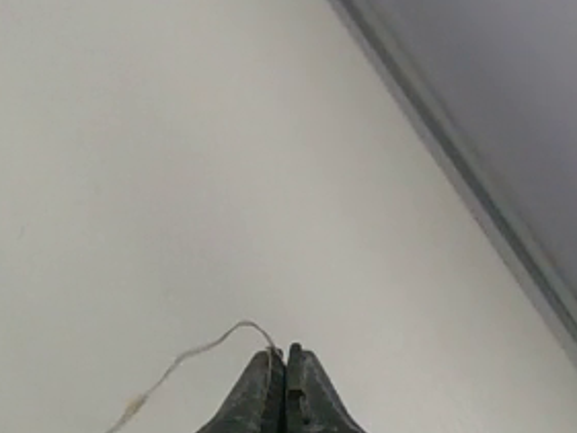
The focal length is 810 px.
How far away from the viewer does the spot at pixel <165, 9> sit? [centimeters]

49.4 cm

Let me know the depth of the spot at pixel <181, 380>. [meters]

0.409 m

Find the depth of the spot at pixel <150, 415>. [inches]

15.7 in

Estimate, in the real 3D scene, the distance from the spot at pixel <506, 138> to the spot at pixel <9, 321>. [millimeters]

317 mm

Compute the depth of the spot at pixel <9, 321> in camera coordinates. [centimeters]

40.3 cm

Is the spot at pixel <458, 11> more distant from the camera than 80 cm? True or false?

false

